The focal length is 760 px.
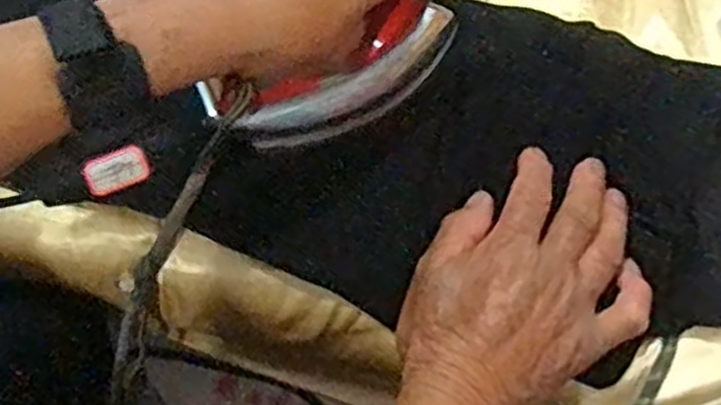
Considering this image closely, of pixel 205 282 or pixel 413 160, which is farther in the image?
pixel 413 160

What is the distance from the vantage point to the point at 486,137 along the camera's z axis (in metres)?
0.488

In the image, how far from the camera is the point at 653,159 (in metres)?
0.486

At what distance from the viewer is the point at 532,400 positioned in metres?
0.437

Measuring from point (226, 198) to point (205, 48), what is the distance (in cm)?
13.4

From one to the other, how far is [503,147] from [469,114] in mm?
28

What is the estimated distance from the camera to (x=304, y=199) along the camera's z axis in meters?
0.461

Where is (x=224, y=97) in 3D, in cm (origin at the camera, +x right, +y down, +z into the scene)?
(-7.6, -5.8, 41.4)

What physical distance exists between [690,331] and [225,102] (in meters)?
0.285

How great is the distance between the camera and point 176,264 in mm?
427

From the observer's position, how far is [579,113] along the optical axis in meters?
0.492

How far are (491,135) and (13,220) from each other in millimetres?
290

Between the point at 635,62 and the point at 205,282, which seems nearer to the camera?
the point at 205,282

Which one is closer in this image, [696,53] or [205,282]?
[205,282]

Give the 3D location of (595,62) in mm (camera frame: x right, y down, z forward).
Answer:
(137, -87, 493)

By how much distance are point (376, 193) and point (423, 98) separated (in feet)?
0.218

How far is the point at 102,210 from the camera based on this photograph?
16.72 inches

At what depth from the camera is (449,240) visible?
443 millimetres

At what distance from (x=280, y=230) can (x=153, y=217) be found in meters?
0.075

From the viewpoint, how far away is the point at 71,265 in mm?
426

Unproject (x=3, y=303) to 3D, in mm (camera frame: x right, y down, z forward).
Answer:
(-249, 73, 507)
